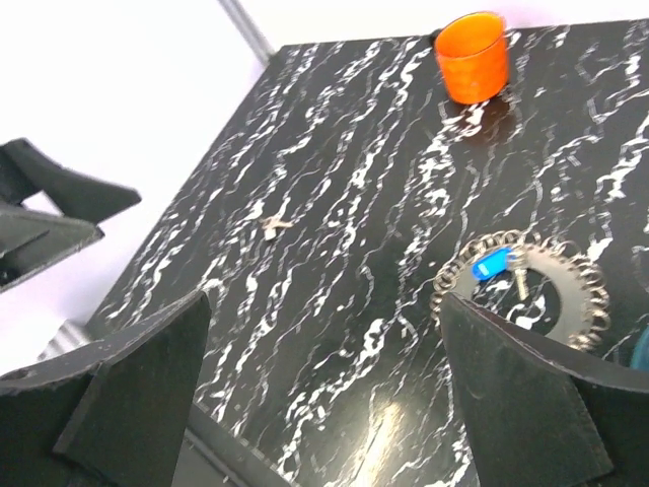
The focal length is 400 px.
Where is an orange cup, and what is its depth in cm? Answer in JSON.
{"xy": [472, 45], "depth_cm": 54.7}
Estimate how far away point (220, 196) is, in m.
0.734
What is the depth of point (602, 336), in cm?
36.2
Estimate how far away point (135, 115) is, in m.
0.760
